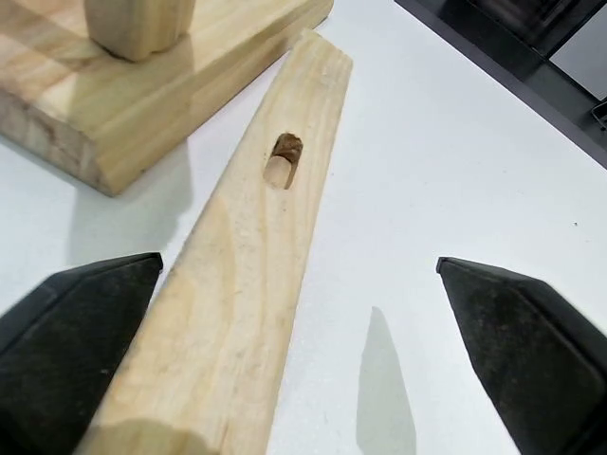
(1) What's the camera-distance offset of pixel (487, 155) beyond pixel (353, 309)? No need to be exact.
Solution: about 0.11 m
(2) What's the camera-distance offset of pixel (306, 14) beyond pixel (193, 248)? No need to be exact.
Solution: about 0.11 m
(3) What's the camera-distance offset of pixel (484, 252) beyond pixel (401, 335)? No need to be exact.
Solution: about 0.05 m
(4) From where this photo was taken, how far away is pixel (432, 398)? No need to be exact.
Solution: about 0.11 m
(5) Work out how far pixel (484, 252) is from pixel (306, 14). No need to be exact.
Solution: about 0.19 m
